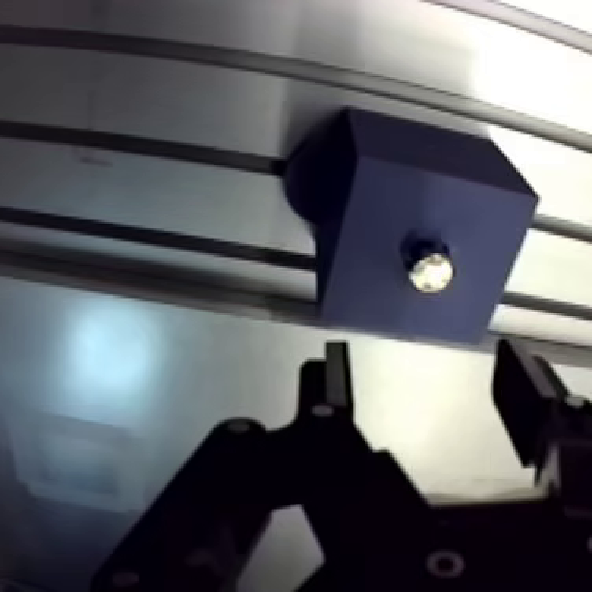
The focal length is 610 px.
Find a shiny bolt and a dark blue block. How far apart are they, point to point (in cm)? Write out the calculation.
Shiny bolt: at (429, 271), depth: about 23.1 cm
Dark blue block: at (410, 229), depth: about 23.1 cm
Offset in the image plane: about 1.8 cm
Depth offset = 23.1 - 23.1 = 0.0 cm
Distance = sqrt(offset in the image plane^2 + depth offset^2) = sqrt(1.8^2 + 0.0^2) = 1.8 cm
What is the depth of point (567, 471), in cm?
10.2
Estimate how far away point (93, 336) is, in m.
0.33
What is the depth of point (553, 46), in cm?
25.4
